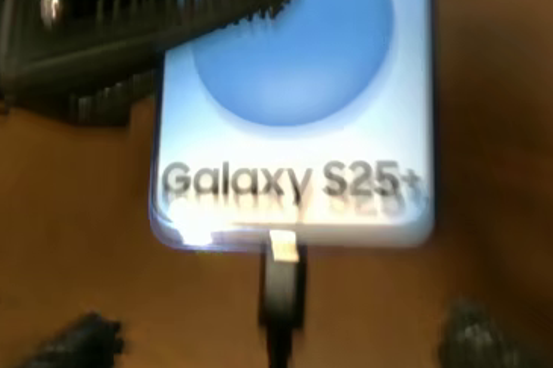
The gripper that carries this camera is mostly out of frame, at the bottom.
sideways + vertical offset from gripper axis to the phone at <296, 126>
right by 0.7 cm / up by 3.1 cm
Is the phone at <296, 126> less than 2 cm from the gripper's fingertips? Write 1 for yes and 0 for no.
0
